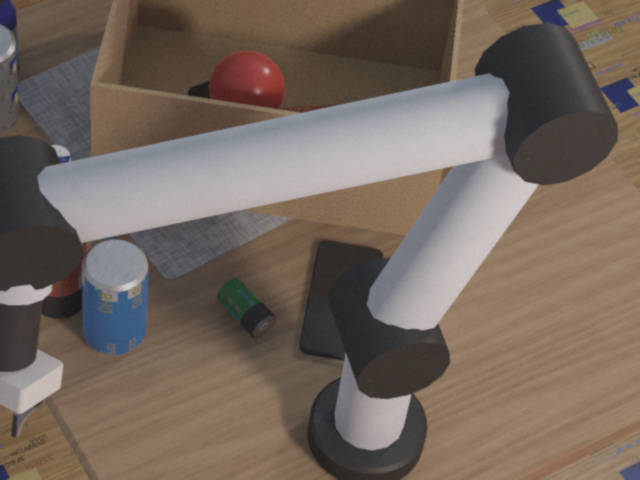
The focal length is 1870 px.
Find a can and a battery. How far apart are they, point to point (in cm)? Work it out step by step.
Can: pixel (114, 296), depth ~ 186.7 cm
Battery: pixel (246, 307), depth ~ 197.0 cm
Difference in the image plane ~ 12.9 cm
Depth difference = 197.0 - 186.7 = 10.3 cm
Distance = sqrt(difference in the image plane**2 + depth difference**2) = sqrt(12.9**2 + 10.3**2) = 16.5 cm
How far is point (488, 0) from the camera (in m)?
3.40
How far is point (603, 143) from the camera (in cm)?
153.6
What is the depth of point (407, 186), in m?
2.02
